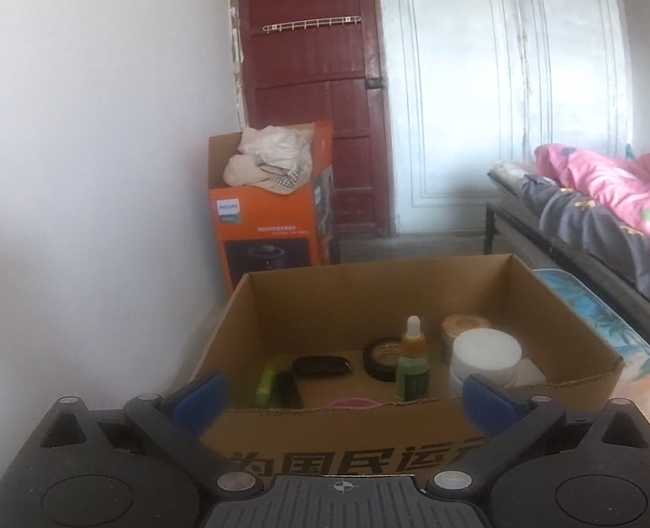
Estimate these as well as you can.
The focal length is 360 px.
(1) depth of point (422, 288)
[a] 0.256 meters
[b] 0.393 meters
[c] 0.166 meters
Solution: [b]
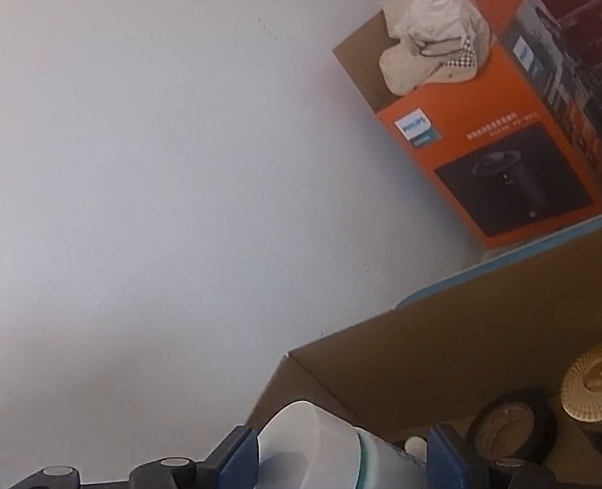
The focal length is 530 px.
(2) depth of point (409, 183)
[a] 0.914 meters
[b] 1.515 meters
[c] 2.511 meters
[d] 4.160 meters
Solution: [b]
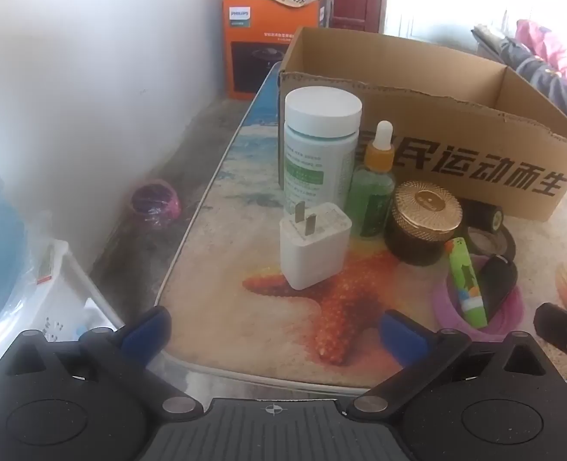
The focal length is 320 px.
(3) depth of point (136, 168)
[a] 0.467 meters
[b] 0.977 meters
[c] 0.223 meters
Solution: [b]
